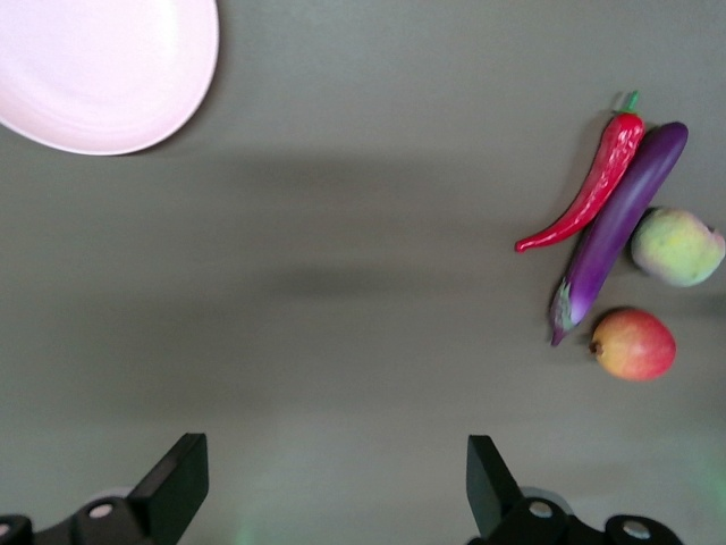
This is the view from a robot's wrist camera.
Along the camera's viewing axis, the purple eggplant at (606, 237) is 42.3 cm out.
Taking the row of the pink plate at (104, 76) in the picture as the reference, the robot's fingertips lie below it.
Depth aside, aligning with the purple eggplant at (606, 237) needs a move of 24.2 cm to the right and 7.8 cm up.
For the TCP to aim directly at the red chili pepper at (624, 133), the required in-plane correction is 24.2 cm to the right and 17.1 cm up.
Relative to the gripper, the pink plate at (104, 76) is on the left.
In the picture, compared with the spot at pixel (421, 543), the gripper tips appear higher.
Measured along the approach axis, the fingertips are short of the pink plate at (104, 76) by 18.7 cm.
